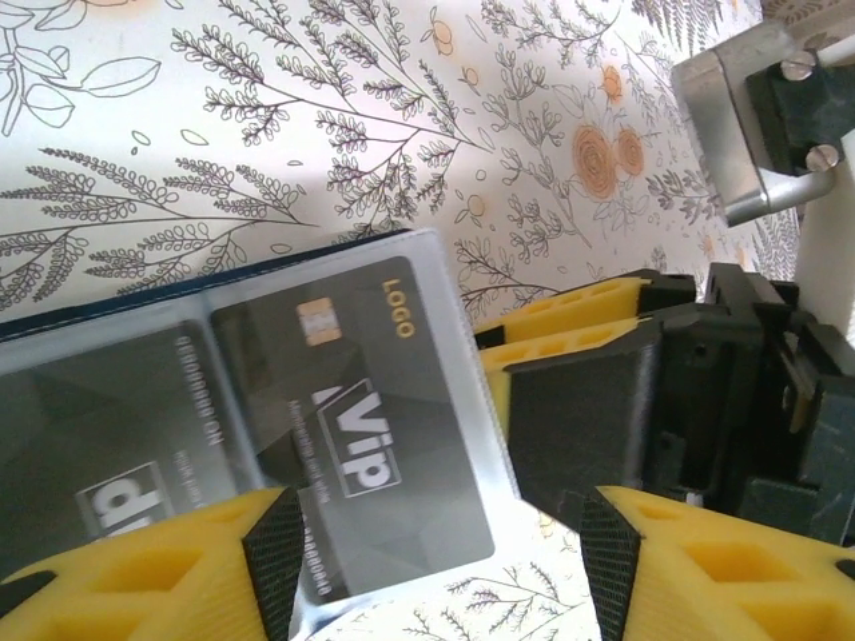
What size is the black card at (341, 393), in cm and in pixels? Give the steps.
True span ≈ 8.1 cm
Endpoints: (309, 283), (398, 583)
Apparent span = √((398 - 309)² + (583 - 283)²) = 313 px
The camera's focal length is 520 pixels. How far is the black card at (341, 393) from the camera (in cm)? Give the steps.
Distance from the camera = focal length · true span / apparent span = 520 · 8.1 / 313 = 13.5 cm
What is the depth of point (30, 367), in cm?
10.4
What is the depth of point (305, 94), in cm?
16.3
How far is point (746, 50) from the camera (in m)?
0.11
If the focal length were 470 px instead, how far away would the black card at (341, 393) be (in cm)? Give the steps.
Distance from the camera = focal length · true span / apparent span = 470 · 8.1 / 313 = 12.2 cm
